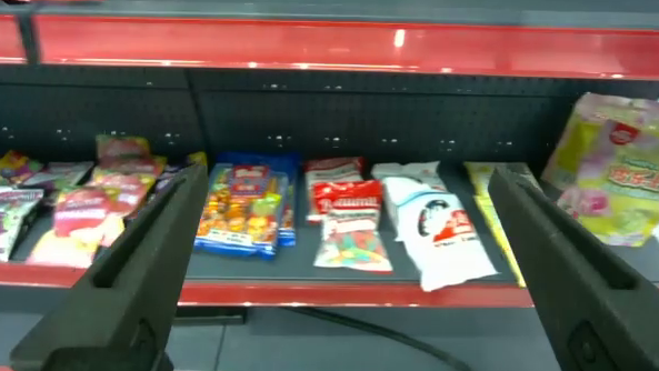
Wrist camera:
camera-to-spot at pixel column 620, row 91 distance (inches)	26
the spot at pixel column 152, row 97 camera depth (inches)	27
estimated depth of the spot at pixel column 73, row 71 (inches)	26
closer: the spot at pixel column 218, row 224 or the spot at pixel column 383, row 357	spot at pixel column 218, row 224
